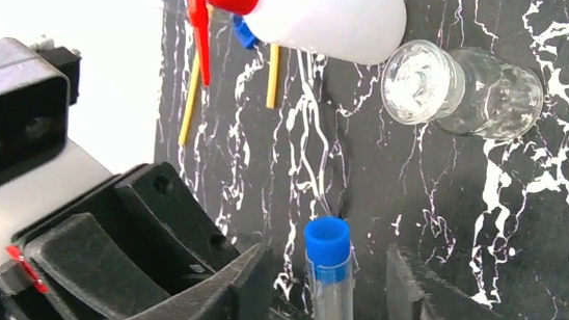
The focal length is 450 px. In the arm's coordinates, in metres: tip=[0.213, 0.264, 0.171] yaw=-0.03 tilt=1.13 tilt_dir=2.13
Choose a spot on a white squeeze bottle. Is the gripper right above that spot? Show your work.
White squeeze bottle: at (325, 4)
Spot straight below the gripper: (546, 227)
Offset right in the image ≈ -0.098 m
Offset up in the image ≈ 0.134 m
Image right, in the arm's axes = (cos(yaw), sin(yaw)) = (cos(-0.03), sin(-0.03)) = (1.000, -0.030)
Image up, in the arm's axes = (-sin(yaw), cos(yaw)) = (0.030, 1.000)
Move = offset right * image right + offset up * image up = -0.098 * (1.000, -0.030) + 0.134 * (0.030, 1.000) = (-0.094, 0.137) m
Goal = tip + move = (0.213, 0.264) + (-0.094, 0.137) = (0.119, 0.401) m
Distance to move = sqrt((-0.094)^2 + 0.137^2) = 0.166 m
Lined up (within 0.02 m)? 0.166 >= 0.02, so no
